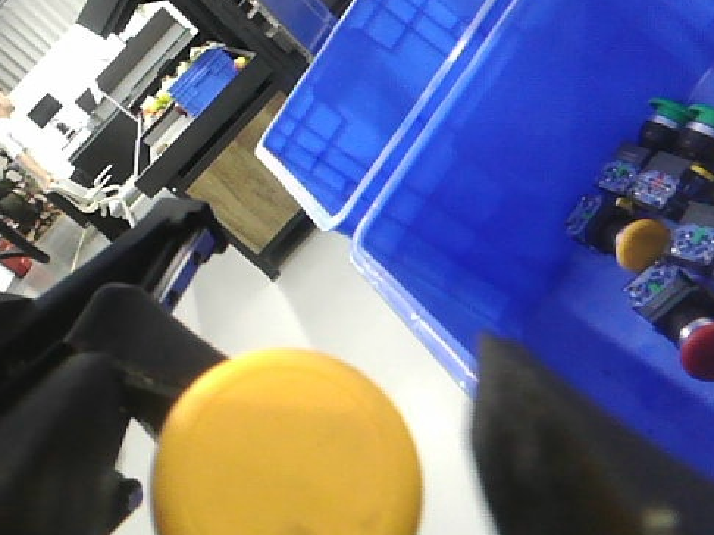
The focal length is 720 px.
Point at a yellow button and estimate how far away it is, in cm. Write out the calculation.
Pixel: (287, 463)
Opposite edges: (156, 460), (417, 460)
Apparent size = 417 - 156 = 261 px
True size ≈ 3.7 cm
Depth = focal length × true size / apparent size = 720 × 3.7 / 261 = 10.2 cm
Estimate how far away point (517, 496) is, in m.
0.097
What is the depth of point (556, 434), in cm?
8.5
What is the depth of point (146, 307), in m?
0.176
